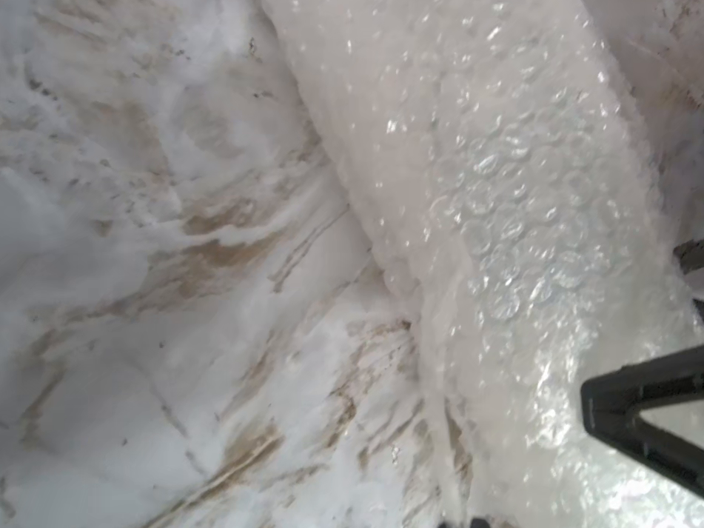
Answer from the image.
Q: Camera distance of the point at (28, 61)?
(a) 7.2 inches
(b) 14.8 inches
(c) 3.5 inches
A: a
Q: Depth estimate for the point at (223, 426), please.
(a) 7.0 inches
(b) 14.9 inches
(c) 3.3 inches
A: a
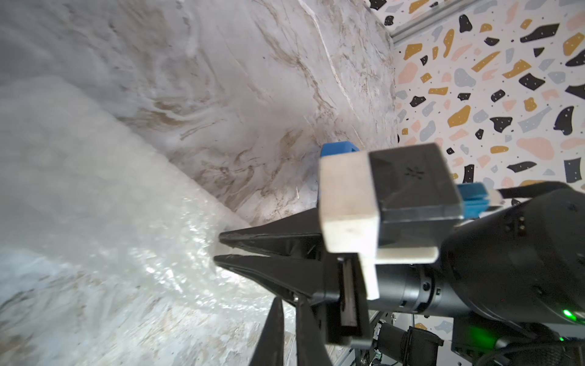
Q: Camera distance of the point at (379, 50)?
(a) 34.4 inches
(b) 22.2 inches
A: b
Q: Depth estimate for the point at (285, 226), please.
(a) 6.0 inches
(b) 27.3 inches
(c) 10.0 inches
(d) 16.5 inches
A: a
